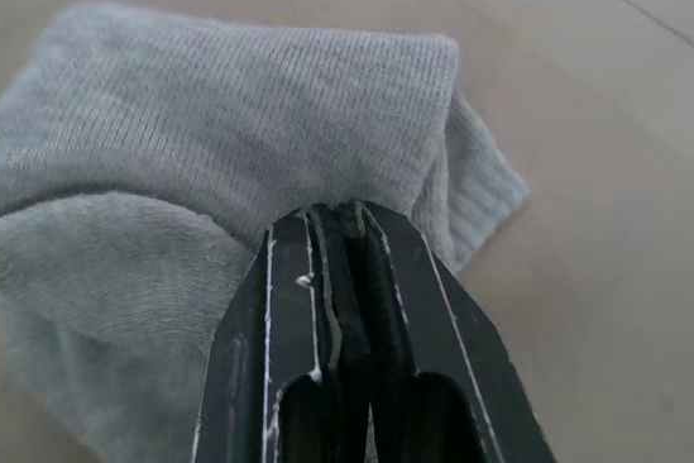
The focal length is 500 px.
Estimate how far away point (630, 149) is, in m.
0.130
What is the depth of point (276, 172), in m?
0.098
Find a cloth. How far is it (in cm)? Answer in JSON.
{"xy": [114, 197], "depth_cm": 8.6}
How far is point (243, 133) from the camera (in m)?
0.097
